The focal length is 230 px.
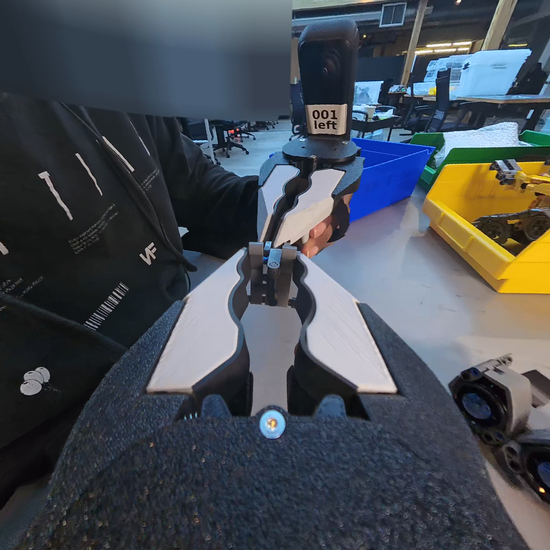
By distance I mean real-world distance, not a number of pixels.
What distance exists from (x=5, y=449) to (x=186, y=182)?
0.332 meters

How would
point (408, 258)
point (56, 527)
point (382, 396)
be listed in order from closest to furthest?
point (56, 527)
point (382, 396)
point (408, 258)

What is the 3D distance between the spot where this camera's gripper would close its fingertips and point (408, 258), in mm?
284

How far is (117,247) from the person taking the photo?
0.655 feet

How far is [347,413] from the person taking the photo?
6.6 centimetres

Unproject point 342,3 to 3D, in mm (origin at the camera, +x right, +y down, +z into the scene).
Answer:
(1330, -5378, 4568)

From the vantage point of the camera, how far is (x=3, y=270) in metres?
0.134

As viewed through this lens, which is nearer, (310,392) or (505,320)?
(310,392)

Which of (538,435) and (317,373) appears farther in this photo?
(538,435)

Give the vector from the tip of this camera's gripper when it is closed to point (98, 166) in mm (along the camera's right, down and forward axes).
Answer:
(-149, -77, 42)

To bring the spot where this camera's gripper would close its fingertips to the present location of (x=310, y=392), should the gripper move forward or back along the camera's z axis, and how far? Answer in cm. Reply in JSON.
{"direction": "back", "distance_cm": 7.7}

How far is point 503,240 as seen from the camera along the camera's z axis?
33.6cm

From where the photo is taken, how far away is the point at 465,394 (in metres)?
0.168

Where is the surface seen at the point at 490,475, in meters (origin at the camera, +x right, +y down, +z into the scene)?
(0.142, 0.132, 0.152)

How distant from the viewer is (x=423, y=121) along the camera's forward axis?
3431 mm

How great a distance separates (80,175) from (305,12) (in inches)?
288.29

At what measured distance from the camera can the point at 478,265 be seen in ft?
1.021

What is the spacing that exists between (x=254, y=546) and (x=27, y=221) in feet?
0.660

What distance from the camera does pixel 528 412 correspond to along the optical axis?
0.154m

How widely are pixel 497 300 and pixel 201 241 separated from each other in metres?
0.413

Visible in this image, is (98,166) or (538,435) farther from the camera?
(98,166)

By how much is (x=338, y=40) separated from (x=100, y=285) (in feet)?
0.841

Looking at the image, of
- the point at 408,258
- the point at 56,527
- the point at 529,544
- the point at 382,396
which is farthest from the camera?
the point at 408,258

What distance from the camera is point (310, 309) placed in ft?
0.312

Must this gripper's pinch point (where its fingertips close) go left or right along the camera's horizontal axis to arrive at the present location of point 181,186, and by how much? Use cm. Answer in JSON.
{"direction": "left", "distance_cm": 14.5}

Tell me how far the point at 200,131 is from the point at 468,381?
12.645 ft

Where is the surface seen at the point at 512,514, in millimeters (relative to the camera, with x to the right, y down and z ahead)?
(142, 143, 138)
